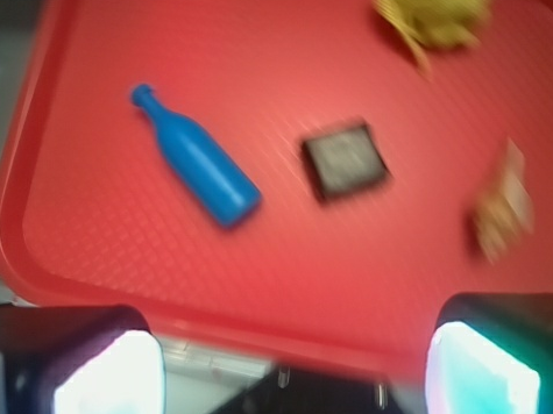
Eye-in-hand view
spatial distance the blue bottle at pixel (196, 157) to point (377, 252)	14.8 cm.
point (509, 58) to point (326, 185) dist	19.1 cm.
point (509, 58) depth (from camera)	29.9 cm.
